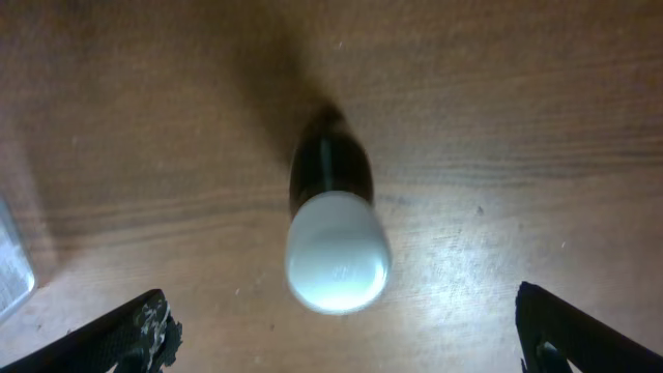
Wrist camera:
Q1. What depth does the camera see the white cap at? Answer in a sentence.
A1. The distance from the camera to the white cap is 3.4 inches.

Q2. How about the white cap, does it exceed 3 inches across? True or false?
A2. False

